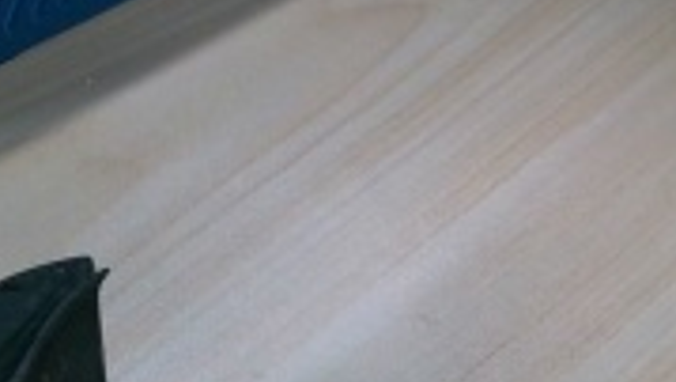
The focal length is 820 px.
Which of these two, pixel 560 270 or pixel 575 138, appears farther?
pixel 575 138

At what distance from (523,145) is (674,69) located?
0.049 m

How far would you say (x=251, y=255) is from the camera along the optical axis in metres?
0.160

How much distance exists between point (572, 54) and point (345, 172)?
69 mm

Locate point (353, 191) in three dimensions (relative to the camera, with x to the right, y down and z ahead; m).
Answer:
(0.003, 0.000, 0.172)

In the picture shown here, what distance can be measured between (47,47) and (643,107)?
0.138 metres

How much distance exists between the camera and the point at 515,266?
0.543ft

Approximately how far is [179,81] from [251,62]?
17 millimetres

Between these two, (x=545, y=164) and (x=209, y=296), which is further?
(x=545, y=164)

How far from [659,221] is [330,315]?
0.076 meters

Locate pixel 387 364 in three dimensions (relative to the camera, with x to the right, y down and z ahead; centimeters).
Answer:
(0.9, 3.2, 15.0)

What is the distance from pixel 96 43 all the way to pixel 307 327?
0.084 meters

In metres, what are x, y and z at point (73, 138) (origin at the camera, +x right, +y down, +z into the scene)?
(-0.055, -0.011, 0.172)

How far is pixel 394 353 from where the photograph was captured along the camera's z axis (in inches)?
5.96

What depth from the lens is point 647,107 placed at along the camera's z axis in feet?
0.640

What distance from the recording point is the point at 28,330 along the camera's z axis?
7.8 centimetres

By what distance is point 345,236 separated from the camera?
165 millimetres

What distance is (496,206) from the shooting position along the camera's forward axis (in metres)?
0.174

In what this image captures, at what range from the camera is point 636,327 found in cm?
16.0

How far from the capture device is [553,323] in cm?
15.9

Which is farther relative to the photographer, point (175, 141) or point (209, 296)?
point (175, 141)
